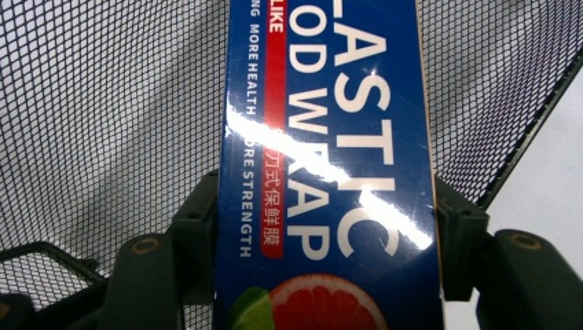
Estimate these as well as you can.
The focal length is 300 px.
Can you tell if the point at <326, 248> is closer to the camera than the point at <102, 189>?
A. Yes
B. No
A
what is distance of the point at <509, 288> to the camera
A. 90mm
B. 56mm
B
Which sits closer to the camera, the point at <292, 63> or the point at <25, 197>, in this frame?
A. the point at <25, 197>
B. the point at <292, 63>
B
